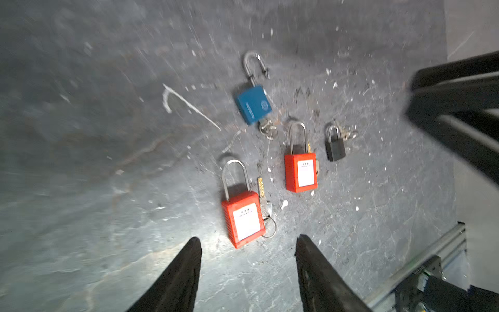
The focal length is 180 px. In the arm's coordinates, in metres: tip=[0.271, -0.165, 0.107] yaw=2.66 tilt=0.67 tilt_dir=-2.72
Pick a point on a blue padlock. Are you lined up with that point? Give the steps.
Blue padlock: pixel (253, 104)
Spot straight below the gripper: (203, 202)
Error right in the image ≈ 0.053 m
Error up in the image ≈ 0.102 m
Image right, in the arm's axes = (cos(yaw), sin(yaw)) = (cos(2.66), sin(2.66)) = (-0.886, 0.463)
Image up, in the arm's axes = (-sin(yaw), cos(yaw)) = (-0.463, -0.886)
Move = error right × image right + error up × image up = 0.053 × (-0.886, 0.463) + 0.102 × (-0.463, -0.886) = (-0.094, -0.066) m
Goal = tip + move = (0.271, -0.165) + (-0.094, -0.066) = (0.177, -0.231) m
Distance to move = √((-0.094)² + (-0.066)²) = 0.115 m
Lined up (within 0.02 m)? 0.115 ≥ 0.02, so no
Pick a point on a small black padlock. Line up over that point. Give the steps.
Small black padlock: pixel (335, 146)
Spot straight below the gripper: (203, 202)
Error right in the image ≈ 0.198 m
Error up in the image ≈ 0.059 m
Image right, in the arm's axes = (cos(yaw), sin(yaw)) = (cos(2.66), sin(2.66)) = (-0.886, 0.463)
Image up, in the arm's axes = (-sin(yaw), cos(yaw)) = (-0.463, -0.886)
Move = error right × image right + error up × image up = 0.198 × (-0.886, 0.463) + 0.059 × (-0.463, -0.886) = (-0.203, 0.039) m
Goal = tip + move = (0.271, -0.165) + (-0.203, 0.039) = (0.068, -0.126) m
Distance to move = √((-0.203)² + 0.039²) = 0.207 m
Lined up before moving (within 0.02 m)? 0.207 ≥ 0.02, so no
